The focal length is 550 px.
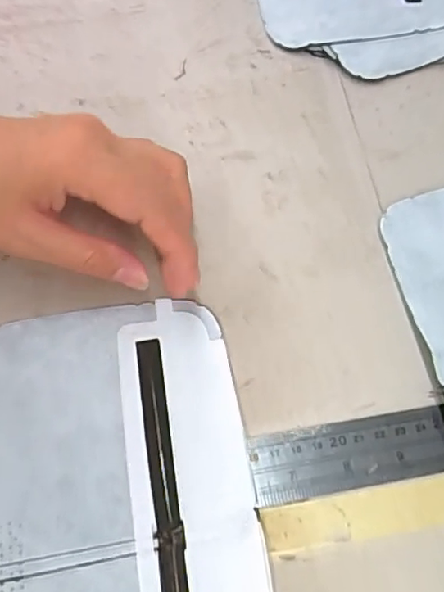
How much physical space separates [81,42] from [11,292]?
160 mm

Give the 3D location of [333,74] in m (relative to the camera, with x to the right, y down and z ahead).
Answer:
(0.067, -0.134, 0.320)

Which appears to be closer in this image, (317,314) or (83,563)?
(83,563)

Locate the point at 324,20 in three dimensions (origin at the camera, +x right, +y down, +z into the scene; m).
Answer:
(0.063, -0.169, 0.322)

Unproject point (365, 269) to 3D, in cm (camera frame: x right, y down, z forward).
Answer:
(7.5, -1.5, 29.2)

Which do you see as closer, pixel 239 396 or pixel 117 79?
pixel 239 396

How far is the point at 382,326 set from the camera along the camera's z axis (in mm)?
285

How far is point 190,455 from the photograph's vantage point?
265 millimetres

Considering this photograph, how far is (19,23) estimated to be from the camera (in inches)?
12.62

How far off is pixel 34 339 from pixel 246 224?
4.80 inches

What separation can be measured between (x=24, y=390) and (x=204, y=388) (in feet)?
0.278

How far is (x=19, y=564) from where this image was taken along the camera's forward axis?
0.246 m

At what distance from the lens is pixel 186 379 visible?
0.274m

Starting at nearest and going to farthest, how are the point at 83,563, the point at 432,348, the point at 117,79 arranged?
1. the point at 83,563
2. the point at 432,348
3. the point at 117,79

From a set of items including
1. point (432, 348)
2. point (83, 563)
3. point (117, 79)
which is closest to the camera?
point (83, 563)

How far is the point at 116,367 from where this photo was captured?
0.272 m

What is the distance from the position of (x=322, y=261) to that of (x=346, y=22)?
15.3 cm

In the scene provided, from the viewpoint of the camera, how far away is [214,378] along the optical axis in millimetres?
275

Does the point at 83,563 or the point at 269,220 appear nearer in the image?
the point at 83,563

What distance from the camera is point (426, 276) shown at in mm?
287

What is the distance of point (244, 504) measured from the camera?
257 mm

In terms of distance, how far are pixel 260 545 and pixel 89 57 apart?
27.6 centimetres

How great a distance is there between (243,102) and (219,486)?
0.680 ft
